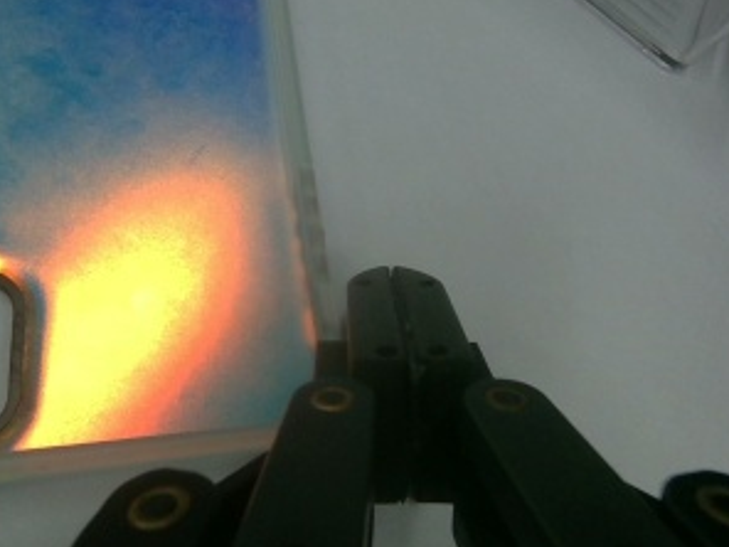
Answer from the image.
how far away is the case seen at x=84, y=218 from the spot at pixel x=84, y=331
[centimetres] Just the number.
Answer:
2.2
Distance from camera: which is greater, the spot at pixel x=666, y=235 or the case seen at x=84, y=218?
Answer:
spot at pixel x=666, y=235
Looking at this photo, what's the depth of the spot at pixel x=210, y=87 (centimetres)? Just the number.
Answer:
12.0
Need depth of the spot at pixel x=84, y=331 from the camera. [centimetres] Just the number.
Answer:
9.2
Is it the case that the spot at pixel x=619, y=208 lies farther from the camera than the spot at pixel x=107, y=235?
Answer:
Yep
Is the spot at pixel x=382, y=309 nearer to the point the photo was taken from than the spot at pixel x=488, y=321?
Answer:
Yep
